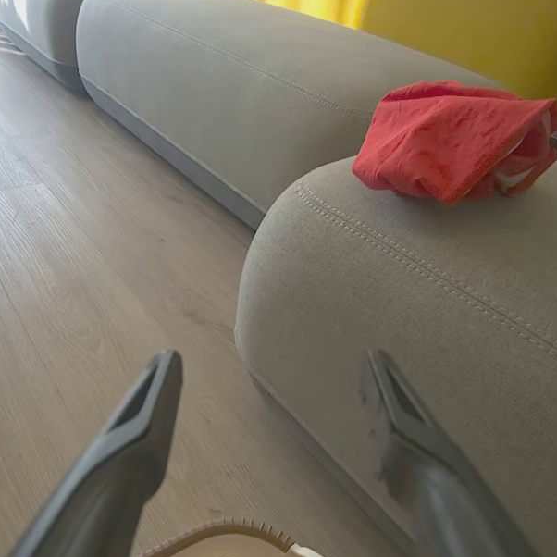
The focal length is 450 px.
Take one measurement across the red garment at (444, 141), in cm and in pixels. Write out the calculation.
Real size ≈ 16.1 cm
Opposite edges: (369, 128), (553, 161)
Size in pixels = √((553 − 369)² + (161 − 128)²) = 187 px
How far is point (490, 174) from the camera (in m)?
0.382
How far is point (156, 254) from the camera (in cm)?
90.2
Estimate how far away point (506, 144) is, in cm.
33.7
